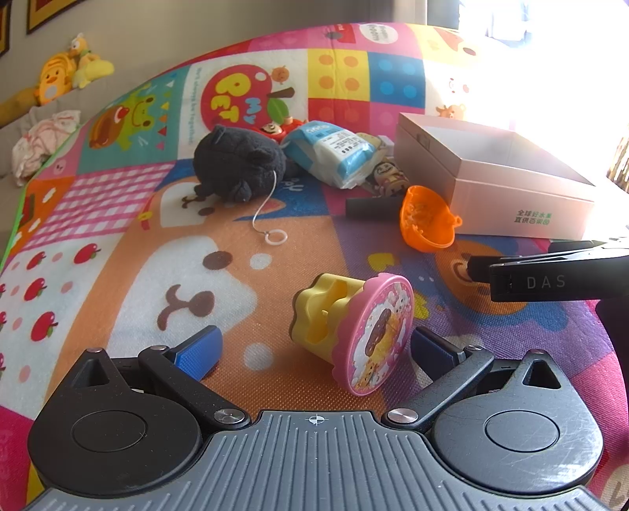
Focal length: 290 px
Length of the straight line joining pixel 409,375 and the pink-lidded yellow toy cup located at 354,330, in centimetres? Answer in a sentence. It's about 5.8 centimetres.
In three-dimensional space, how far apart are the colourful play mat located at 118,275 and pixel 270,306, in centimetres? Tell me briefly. About 13.1 centimetres apart.
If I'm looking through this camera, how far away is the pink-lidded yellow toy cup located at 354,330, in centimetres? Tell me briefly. Roughly 10.4 centimetres.
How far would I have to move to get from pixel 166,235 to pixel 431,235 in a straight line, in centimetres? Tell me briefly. roughly 22.2 centimetres
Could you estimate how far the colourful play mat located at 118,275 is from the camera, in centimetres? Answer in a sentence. The depth is 19.5 centimetres.
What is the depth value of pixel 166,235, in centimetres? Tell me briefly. About 23.7 centimetres from the camera.
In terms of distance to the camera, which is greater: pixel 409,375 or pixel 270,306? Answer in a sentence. The more distant is pixel 270,306.
